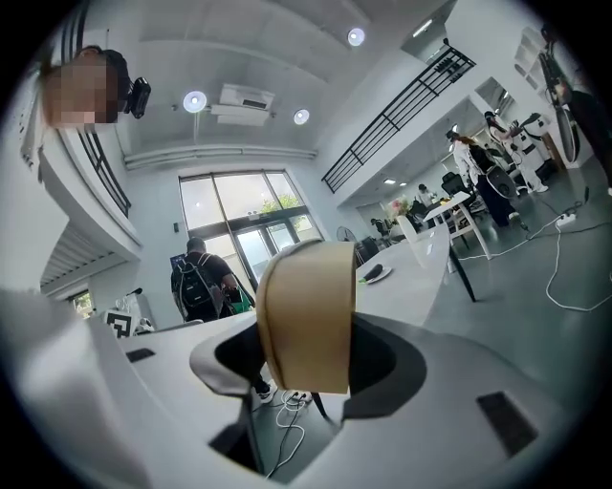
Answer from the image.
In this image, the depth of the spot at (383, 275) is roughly 0.6m.
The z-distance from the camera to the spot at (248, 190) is 3.8m.
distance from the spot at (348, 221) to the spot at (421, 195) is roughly 2.4m
